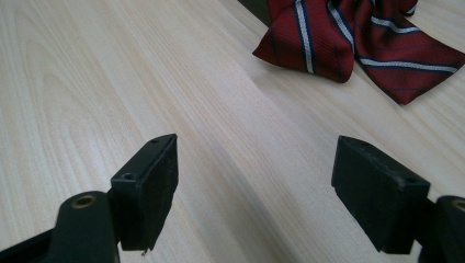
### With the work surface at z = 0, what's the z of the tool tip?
The drop is 37 millimeters.

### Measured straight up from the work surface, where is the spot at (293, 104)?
Its height is 0 millimeters.

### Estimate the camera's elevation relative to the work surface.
The camera is at 144 millimeters.

